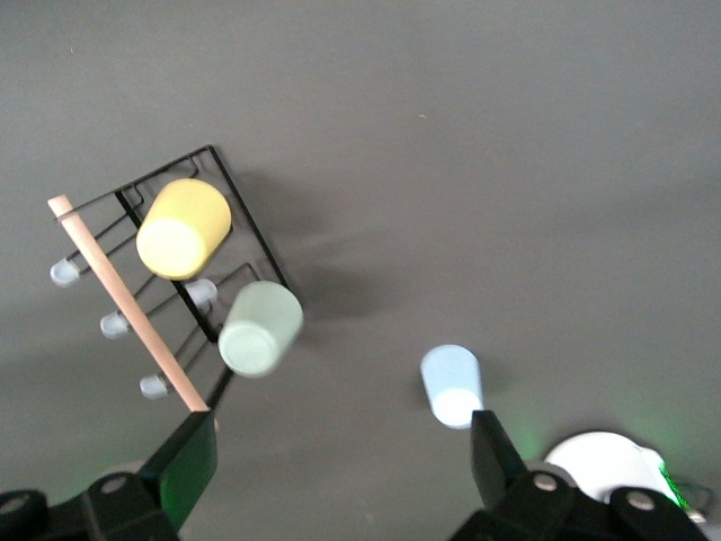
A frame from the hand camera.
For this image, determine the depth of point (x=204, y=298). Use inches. 15.7 in
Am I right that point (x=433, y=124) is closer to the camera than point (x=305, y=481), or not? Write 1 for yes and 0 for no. 1
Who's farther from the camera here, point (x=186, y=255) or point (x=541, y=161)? Point (x=541, y=161)
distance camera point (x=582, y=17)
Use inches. 16.7 in
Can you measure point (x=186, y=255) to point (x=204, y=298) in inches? 1.8 in
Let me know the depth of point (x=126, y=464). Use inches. 27.6 in
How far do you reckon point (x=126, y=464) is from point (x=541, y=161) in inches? 29.9 in
